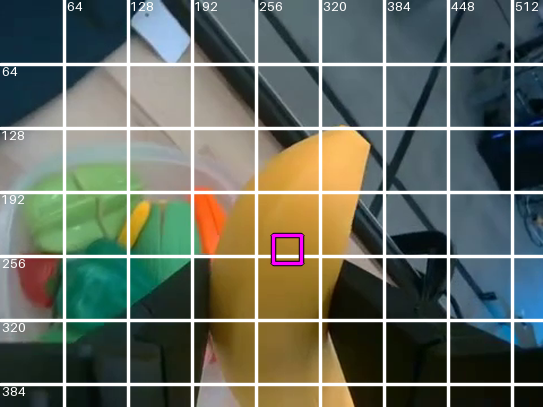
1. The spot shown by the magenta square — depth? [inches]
3.2
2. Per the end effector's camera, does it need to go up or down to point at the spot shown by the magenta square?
up
